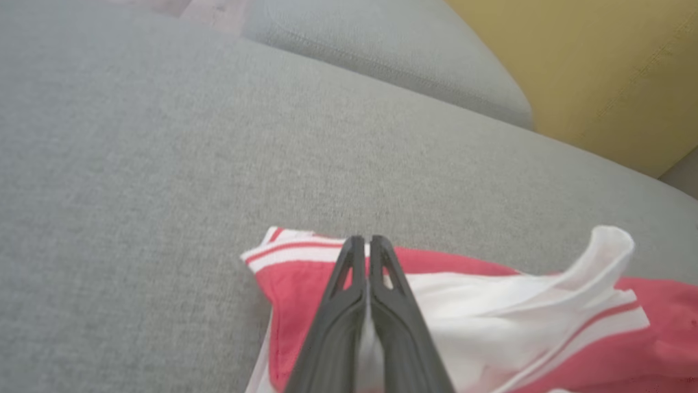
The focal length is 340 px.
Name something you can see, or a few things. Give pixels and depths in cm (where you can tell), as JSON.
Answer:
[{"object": "grey cushion", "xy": [379, 30], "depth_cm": 57.3}, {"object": "garment", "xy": [544, 339]}, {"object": "yellow cushion", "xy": [598, 44], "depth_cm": 60.3}]

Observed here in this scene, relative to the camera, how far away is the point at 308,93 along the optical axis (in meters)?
0.294

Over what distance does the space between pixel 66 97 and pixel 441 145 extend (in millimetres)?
269

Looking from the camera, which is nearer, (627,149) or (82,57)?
(82,57)

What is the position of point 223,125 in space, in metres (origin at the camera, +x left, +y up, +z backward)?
(0.082, 0.046, -0.226)

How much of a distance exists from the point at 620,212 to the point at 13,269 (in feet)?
1.485

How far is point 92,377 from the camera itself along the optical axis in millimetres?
115

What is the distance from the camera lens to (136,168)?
7.13 inches

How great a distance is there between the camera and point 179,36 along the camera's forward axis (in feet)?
1.004

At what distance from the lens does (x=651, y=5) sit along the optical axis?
0.529 meters

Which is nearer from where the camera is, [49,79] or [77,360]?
[77,360]

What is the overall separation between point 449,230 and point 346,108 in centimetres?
14.3

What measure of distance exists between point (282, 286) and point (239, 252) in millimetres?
47

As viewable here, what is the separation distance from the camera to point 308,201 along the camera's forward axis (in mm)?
199

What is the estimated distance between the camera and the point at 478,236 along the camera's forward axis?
8.84 inches

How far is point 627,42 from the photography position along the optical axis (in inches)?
21.81

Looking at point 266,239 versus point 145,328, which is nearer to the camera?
point 145,328

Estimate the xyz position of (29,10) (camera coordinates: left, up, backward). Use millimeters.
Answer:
(255, 149, -273)
